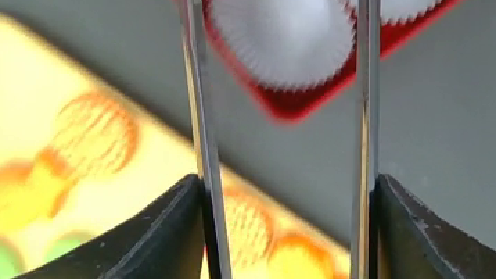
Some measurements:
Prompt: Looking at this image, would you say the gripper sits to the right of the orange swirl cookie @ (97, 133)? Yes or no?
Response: yes

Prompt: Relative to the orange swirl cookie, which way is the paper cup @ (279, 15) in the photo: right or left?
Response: right

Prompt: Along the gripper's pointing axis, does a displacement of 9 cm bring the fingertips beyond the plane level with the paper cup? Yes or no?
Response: no

